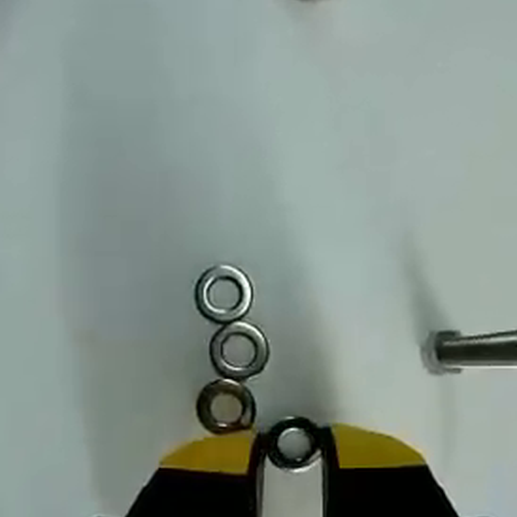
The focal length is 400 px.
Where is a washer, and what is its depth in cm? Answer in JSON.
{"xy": [221, 274], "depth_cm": 13.7}
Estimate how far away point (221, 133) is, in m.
0.15
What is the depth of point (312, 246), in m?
0.14
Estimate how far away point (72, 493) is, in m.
0.12
